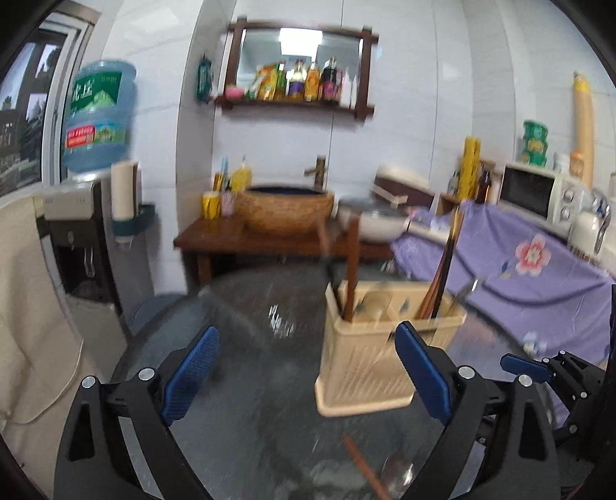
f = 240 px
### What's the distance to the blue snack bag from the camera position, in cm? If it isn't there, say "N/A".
N/A

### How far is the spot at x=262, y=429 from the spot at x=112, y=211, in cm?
70.4 centimeters.

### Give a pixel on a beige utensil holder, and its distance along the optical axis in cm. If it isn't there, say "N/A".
x=385, y=346, 19.8 centimeters

